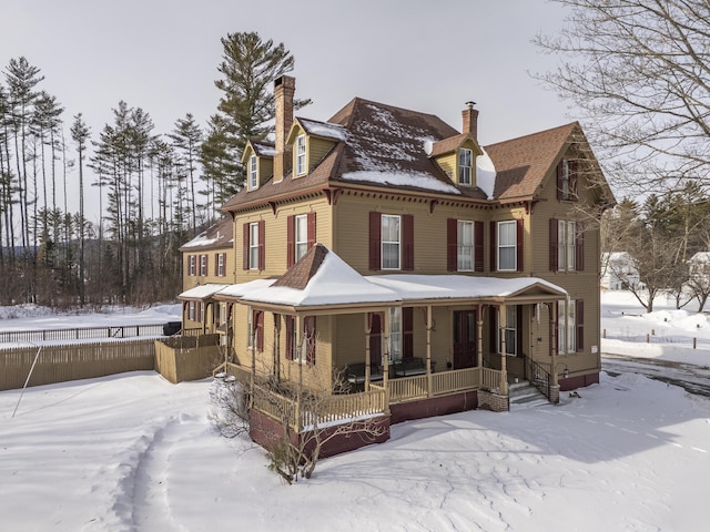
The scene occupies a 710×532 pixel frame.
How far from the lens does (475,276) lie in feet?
58.5

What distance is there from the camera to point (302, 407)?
33.9 feet

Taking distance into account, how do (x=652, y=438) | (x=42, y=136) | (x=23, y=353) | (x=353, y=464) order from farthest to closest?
(x=42, y=136), (x=23, y=353), (x=652, y=438), (x=353, y=464)

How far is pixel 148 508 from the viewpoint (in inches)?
335

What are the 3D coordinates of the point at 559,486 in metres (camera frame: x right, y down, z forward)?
(4.36, 4.69, 9.61)

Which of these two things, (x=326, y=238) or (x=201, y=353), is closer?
(x=326, y=238)

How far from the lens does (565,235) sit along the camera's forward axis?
18.4 m

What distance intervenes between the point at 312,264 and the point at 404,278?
13.0 ft

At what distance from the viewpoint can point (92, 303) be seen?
135 ft

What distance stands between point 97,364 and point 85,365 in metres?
0.41

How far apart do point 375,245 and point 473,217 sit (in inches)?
188

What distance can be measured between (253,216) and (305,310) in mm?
8902

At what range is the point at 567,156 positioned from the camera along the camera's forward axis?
59.9ft

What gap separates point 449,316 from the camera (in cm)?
1652

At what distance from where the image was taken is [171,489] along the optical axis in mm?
9156

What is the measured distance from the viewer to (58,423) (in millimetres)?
12969

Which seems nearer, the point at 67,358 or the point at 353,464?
the point at 353,464

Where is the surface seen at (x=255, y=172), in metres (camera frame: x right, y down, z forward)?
(-4.29, -4.05, 19.48)

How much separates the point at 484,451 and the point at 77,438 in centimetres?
1048

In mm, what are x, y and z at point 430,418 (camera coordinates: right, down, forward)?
(2270, 4557, 13469)

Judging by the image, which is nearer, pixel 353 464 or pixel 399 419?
pixel 353 464

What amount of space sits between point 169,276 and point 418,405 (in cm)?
4028

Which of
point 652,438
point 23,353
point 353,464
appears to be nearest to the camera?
point 353,464
